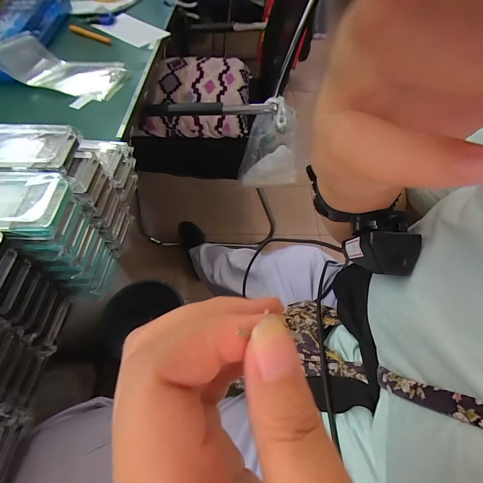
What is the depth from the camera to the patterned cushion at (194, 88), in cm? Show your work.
Edges: (147, 97), (249, 97)
Actual size across the view ~ 27.3 cm
Size in pixels = 249 - 147 = 102 px
Focal length ~ 270 px
Depth = focal length * actual size / size in pixels = 270 * 27.3 / 102 = 72.3 cm
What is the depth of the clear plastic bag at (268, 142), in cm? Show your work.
Edges: (270, 98), (271, 185)
Actual size across the view ~ 23.0 cm
Size in pixels = sqrt((271 - 270)**2 + (185 - 98)**2) = 87 px
Depth = focal length * actual size / size in pixels = 270 * 23.0 / 87 = 71.4 cm
